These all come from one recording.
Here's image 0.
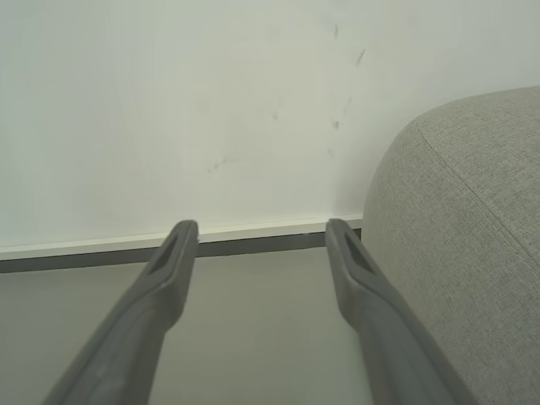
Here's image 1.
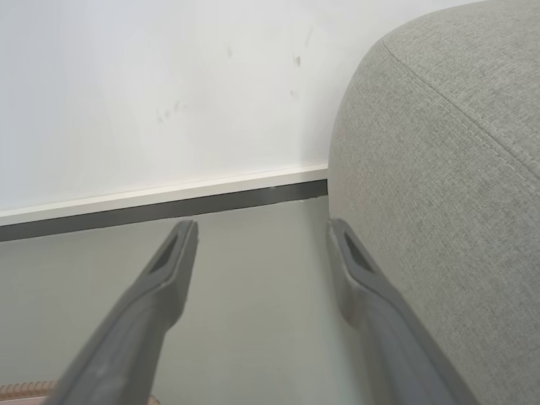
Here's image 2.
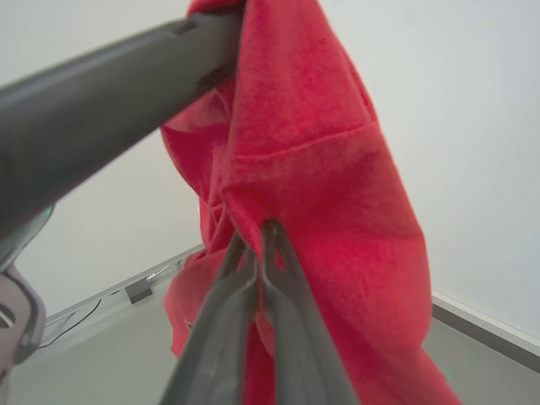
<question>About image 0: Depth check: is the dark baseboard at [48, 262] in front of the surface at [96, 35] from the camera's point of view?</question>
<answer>no</answer>
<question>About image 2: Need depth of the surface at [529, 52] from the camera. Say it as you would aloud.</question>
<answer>forty-one centimetres</answer>
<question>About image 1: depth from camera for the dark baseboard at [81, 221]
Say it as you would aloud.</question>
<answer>fifty-eight centimetres</answer>
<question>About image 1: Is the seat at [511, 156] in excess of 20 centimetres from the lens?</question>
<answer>no</answer>
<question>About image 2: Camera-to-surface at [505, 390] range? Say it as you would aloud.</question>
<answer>fifty-four centimetres</answer>
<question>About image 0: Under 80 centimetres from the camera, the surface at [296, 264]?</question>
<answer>yes</answer>
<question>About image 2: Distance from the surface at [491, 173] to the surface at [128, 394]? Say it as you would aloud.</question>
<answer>eighty-two centimetres</answer>
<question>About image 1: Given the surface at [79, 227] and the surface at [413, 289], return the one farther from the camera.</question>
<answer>the surface at [79, 227]</answer>
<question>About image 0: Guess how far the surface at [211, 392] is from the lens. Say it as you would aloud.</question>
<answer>forty-three centimetres</answer>
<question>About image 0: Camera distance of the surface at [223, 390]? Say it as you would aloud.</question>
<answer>forty-three centimetres</answer>
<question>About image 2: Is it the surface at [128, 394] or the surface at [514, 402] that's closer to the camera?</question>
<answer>the surface at [514, 402]</answer>
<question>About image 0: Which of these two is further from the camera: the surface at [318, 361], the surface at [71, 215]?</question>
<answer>the surface at [71, 215]</answer>
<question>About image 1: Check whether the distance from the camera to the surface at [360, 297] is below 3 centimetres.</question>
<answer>no</answer>
